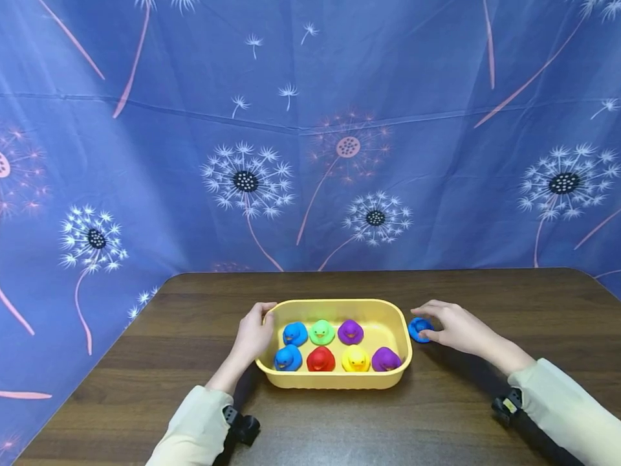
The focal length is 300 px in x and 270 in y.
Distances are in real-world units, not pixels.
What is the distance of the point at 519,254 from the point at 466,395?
41.6 cm

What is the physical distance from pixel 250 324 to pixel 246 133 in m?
0.36

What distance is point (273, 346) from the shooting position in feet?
1.81

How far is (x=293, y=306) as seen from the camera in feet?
1.90

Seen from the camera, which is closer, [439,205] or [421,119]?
[421,119]

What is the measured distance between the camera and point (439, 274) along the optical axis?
2.364 ft

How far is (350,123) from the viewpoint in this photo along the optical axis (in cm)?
50.7

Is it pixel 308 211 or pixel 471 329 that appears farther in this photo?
pixel 308 211

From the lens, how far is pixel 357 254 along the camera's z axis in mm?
709

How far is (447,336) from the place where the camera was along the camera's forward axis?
435 millimetres

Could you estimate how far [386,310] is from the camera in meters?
0.57

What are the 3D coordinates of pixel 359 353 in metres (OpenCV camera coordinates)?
(0.080, 0.217, 0.484)

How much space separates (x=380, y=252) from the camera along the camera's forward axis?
2.301ft

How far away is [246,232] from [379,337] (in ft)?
1.22

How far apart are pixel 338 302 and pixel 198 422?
30.0cm

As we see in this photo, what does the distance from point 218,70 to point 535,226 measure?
711mm

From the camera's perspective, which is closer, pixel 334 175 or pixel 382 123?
pixel 382 123

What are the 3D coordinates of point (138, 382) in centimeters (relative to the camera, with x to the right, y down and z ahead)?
(-28.4, 27.4, 51.5)

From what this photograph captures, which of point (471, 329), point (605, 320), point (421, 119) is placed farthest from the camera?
point (605, 320)

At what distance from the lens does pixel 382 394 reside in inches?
18.06

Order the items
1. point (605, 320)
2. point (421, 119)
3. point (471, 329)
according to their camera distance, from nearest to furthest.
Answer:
1. point (471, 329)
2. point (421, 119)
3. point (605, 320)

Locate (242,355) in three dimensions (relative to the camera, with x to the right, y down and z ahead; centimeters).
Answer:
(-9.7, 19.5, 43.6)

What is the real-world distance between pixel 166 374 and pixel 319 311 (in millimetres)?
287
